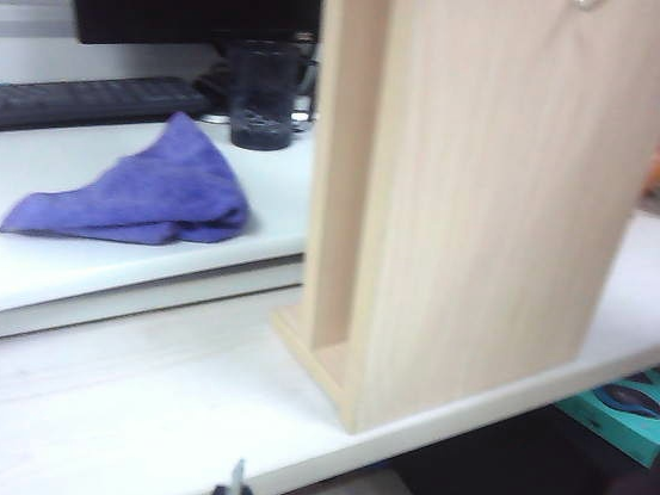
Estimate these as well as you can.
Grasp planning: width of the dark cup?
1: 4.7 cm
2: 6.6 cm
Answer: 2: 6.6 cm
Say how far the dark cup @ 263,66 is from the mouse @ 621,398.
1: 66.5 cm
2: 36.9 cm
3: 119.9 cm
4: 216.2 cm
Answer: 1: 66.5 cm
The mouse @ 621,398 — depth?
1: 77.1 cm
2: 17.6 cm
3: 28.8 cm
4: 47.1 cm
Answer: 1: 77.1 cm
